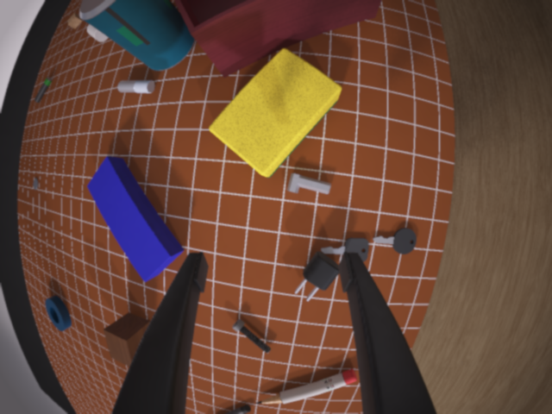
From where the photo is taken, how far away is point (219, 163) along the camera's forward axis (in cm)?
21.1

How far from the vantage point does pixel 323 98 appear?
0.17 metres

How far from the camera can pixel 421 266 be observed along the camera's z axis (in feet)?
0.64

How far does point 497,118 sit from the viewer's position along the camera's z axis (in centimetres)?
37.4

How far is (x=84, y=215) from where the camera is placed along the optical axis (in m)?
0.24

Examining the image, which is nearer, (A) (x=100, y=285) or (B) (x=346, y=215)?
(B) (x=346, y=215)

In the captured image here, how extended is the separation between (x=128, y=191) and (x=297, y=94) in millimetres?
180

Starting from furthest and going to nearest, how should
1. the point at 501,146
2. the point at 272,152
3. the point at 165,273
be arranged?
the point at 501,146 > the point at 165,273 > the point at 272,152

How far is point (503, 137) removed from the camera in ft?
1.18

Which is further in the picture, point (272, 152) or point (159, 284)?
point (159, 284)

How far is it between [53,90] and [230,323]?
0.47 m

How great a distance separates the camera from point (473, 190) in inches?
19.33

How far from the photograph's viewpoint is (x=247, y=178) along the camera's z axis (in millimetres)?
209

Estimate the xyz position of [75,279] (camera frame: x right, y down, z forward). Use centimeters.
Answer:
(-30.0, 10.8, 25.0)

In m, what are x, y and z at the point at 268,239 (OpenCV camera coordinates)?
(-0.007, 0.029, 0.210)

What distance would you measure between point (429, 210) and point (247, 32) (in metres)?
0.23

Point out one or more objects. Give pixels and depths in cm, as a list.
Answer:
- hex key (307, 184): 19.5 cm
- sponge (276, 111): 17.2 cm
- charger (319, 272): 18.3 cm
- marker (313, 388): 20.2 cm
- block (133, 218): 19.7 cm
- bolt (251, 335): 21.0 cm

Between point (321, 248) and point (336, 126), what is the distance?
110 millimetres
